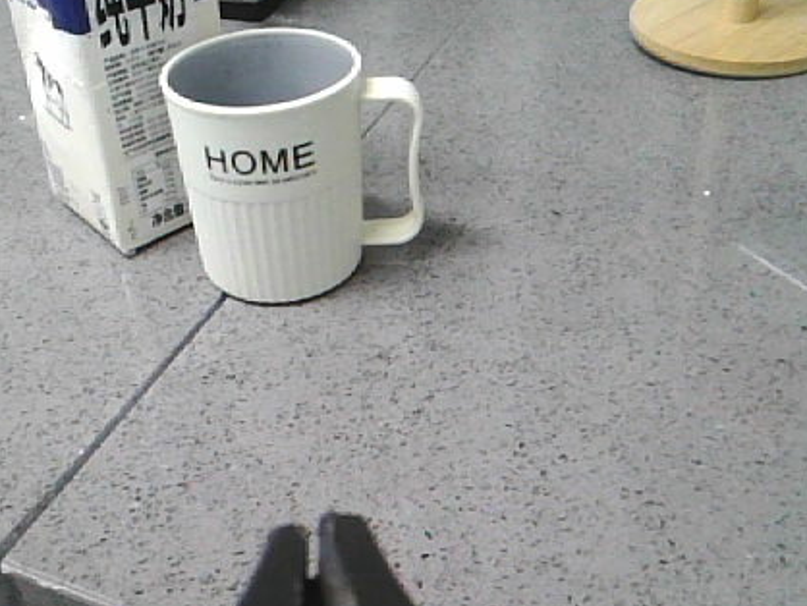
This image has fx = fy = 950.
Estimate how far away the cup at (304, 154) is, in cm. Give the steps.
Physical size ≈ 11.5 cm
Opposite edges: (275, 29), (335, 286)
Size in pixels = √((335 - 275)² + (286 - 29)²) = 264 px
Depth = focal length · physical size / size in pixels = 950 · 11.5 / 264 = 41.4 cm
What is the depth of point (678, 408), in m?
0.355
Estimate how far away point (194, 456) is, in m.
0.356
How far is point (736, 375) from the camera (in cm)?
36.6
